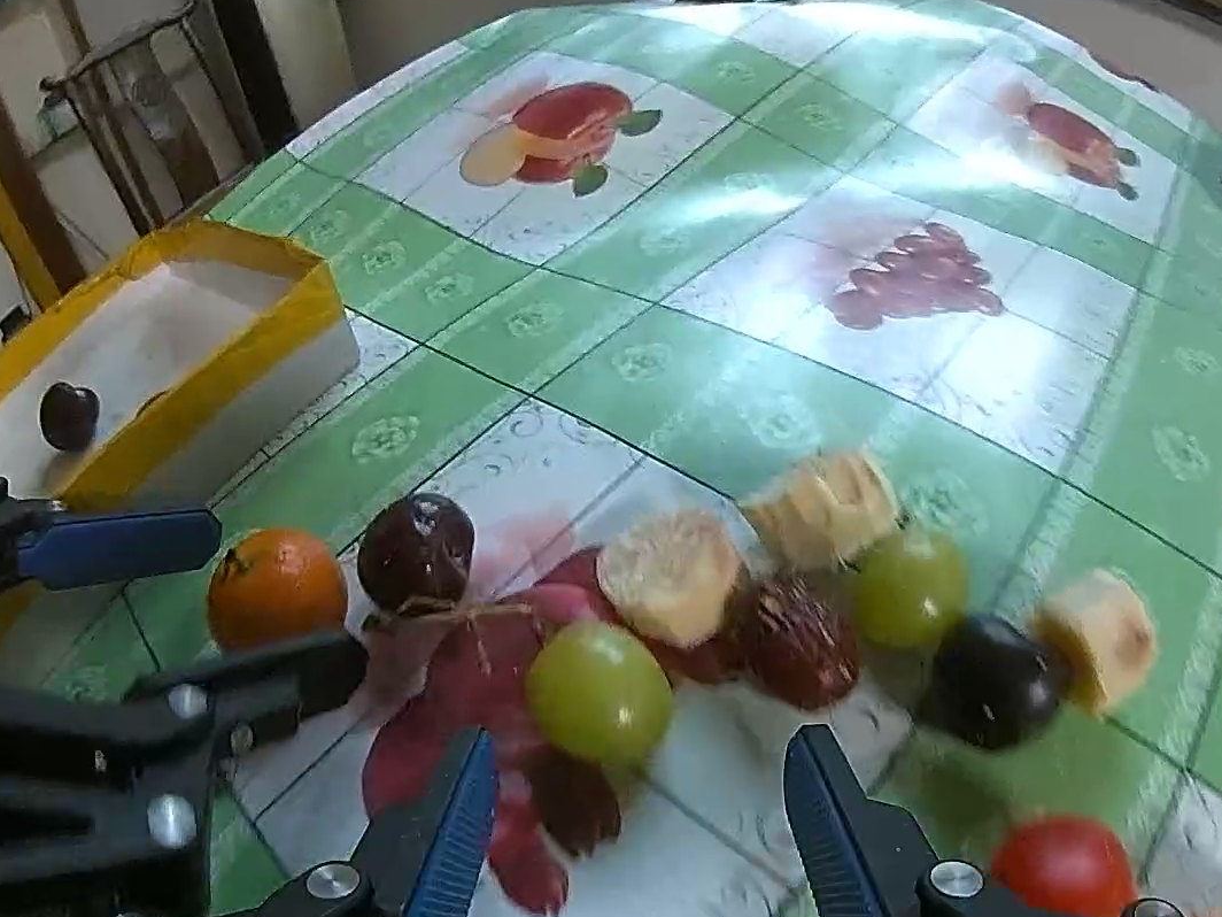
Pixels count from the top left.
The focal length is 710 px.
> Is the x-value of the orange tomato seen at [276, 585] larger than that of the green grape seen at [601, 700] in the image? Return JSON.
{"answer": "no"}
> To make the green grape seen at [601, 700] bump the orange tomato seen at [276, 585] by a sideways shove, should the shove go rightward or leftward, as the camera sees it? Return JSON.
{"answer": "leftward"}
